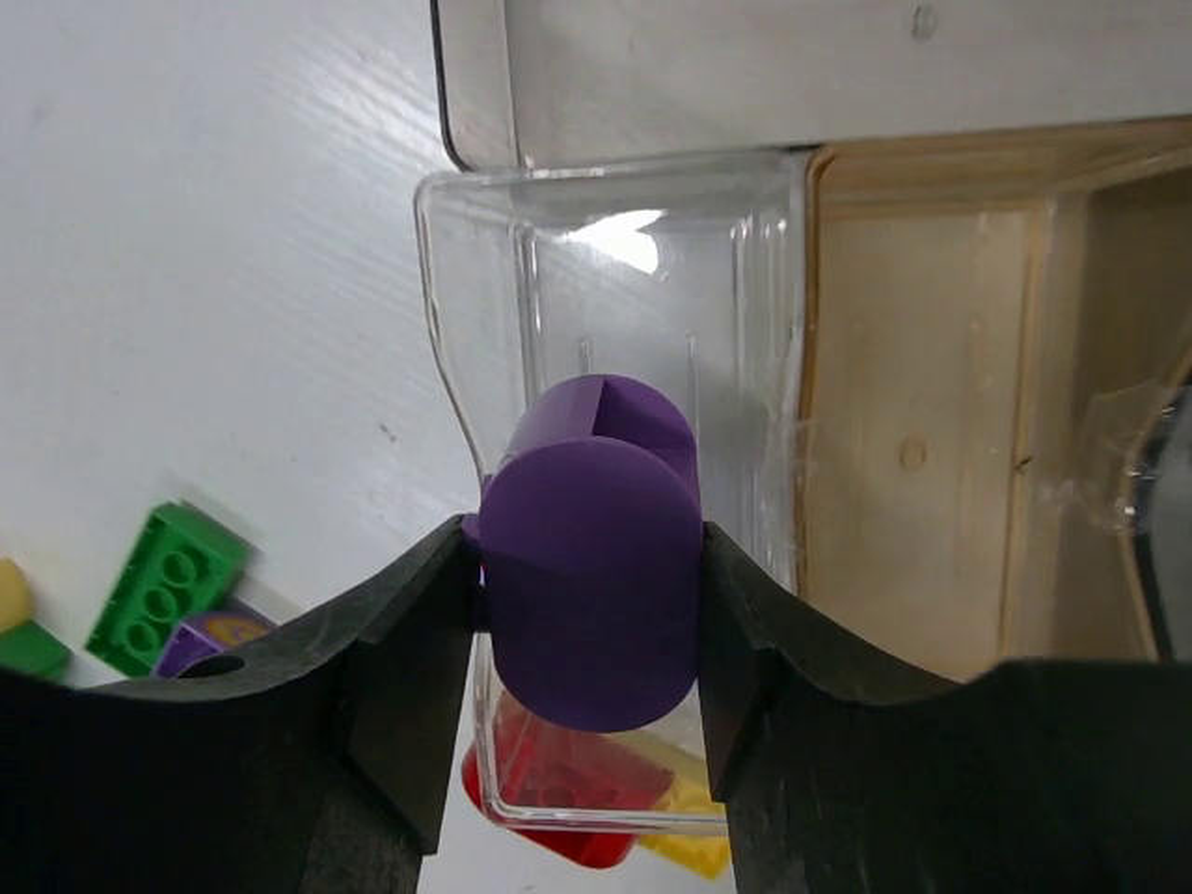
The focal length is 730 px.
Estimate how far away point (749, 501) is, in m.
0.226
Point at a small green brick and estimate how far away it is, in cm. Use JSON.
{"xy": [189, 559], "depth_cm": 24.0}
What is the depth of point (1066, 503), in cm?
20.9
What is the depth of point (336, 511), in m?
0.242
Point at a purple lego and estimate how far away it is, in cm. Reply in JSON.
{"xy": [589, 522], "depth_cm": 12.5}
